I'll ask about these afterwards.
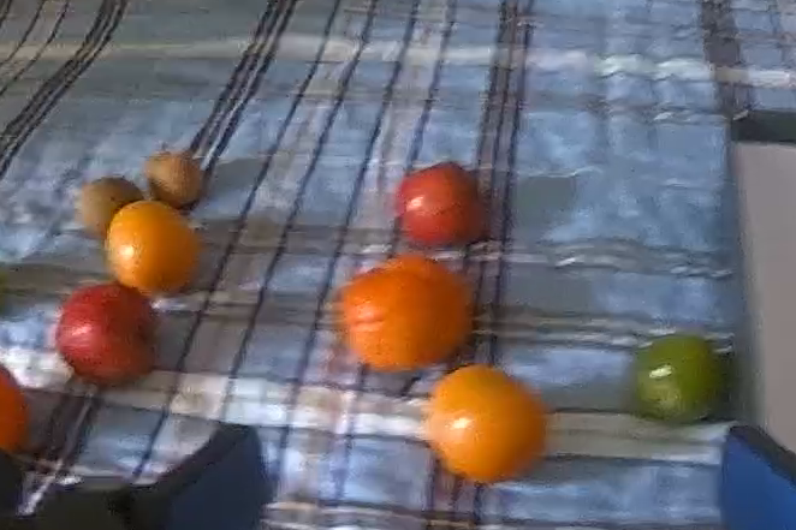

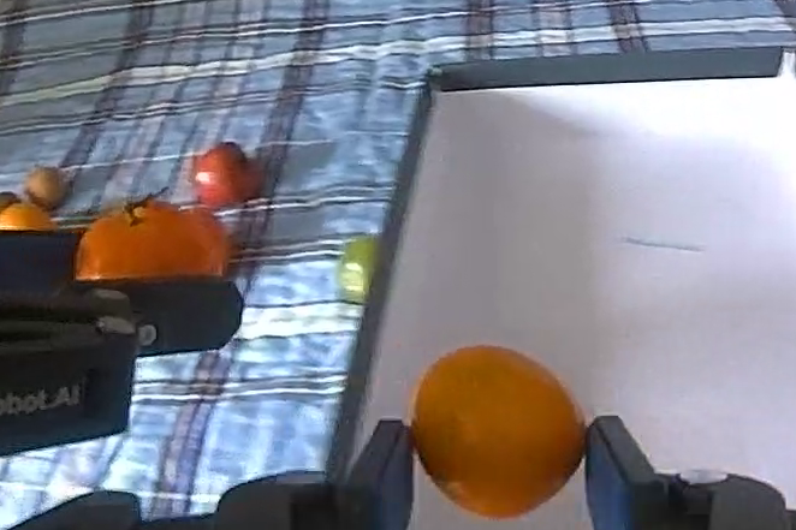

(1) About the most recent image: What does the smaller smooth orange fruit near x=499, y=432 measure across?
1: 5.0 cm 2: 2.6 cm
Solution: 2: 2.6 cm
